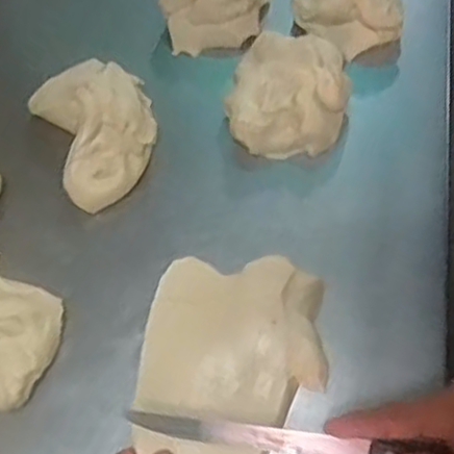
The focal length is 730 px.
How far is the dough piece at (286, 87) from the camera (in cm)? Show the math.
Edges: (277, 32), (277, 159)
Physical size ~ 11.7 cm
Size in the image = 159 - 32 = 127 px
Depth = focal length * physical size / size in the image = 730 * 11.7 / 127 = 67.3 cm
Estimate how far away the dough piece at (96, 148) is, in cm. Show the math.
Edges: (65, 69), (122, 198)
Physical size ~ 12.8 cm
Size in the image = sqrt((122 - 65)**2 + (198 - 69)**2) = 141 px
Depth = focal length * physical size / size in the image = 730 * 12.8 / 141 = 66.3 cm
